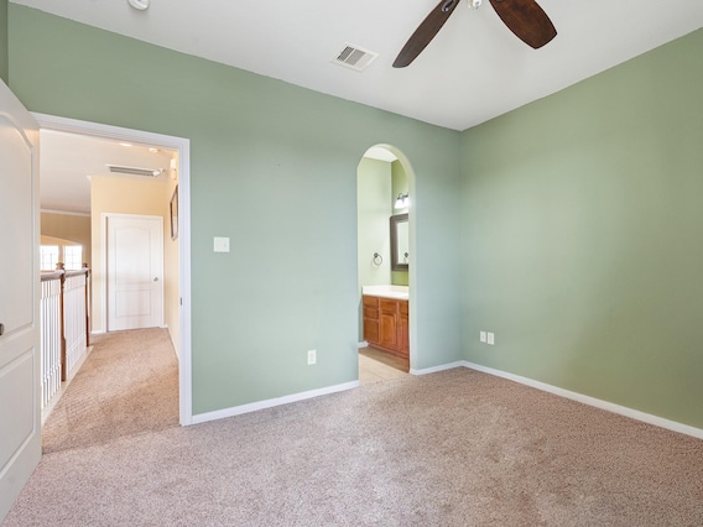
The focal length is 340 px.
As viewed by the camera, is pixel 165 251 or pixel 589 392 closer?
pixel 589 392

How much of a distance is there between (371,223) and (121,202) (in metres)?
4.69

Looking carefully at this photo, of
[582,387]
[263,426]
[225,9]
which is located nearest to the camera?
[225,9]

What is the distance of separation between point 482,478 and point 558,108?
10.1ft

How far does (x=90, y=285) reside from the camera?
5.82 m

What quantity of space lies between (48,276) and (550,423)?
4.12 m

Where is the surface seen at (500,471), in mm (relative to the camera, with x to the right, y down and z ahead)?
(839, 1174, 1932)

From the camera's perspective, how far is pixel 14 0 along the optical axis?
2017 mm

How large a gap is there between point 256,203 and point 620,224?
2887 millimetres

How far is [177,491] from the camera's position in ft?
5.81

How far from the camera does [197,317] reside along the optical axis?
2540mm

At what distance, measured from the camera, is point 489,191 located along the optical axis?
3728 millimetres

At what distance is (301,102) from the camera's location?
9.83 feet

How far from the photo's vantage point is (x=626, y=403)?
2666mm

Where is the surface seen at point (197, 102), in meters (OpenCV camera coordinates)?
(-1.16, -1.21, 2.57)

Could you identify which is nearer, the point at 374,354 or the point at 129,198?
the point at 374,354

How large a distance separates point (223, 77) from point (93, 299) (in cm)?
529

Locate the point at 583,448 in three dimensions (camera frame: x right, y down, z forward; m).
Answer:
(1.47, 1.18, 2.19)

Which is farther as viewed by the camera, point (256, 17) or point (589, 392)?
point (589, 392)

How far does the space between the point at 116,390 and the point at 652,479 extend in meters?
4.06

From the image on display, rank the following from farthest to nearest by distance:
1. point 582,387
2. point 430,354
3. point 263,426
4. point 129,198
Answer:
point 129,198 > point 430,354 > point 582,387 > point 263,426

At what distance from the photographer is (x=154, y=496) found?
1734 millimetres

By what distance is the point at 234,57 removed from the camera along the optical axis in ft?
8.48
